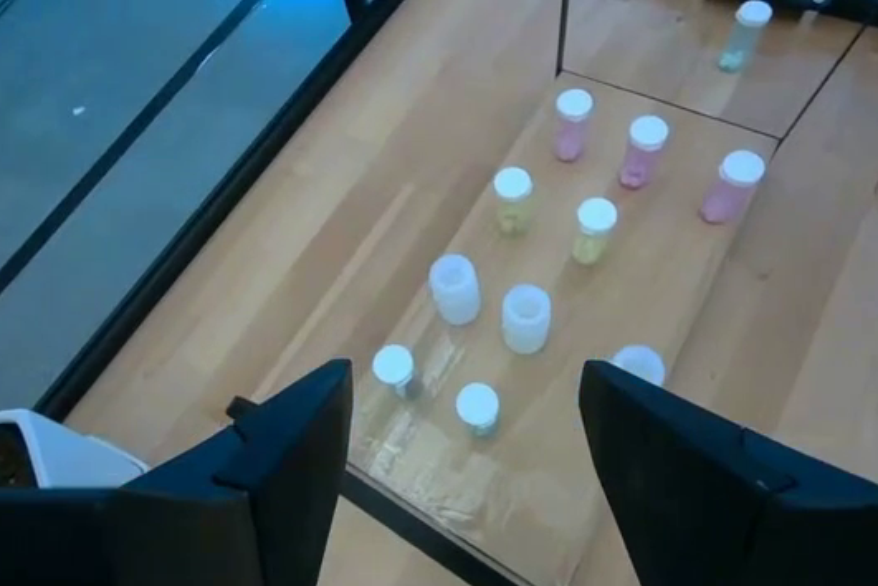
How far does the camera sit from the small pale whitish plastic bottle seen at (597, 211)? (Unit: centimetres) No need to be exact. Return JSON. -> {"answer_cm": 37}
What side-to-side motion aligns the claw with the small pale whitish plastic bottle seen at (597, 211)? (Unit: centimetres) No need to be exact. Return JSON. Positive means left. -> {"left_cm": -12}
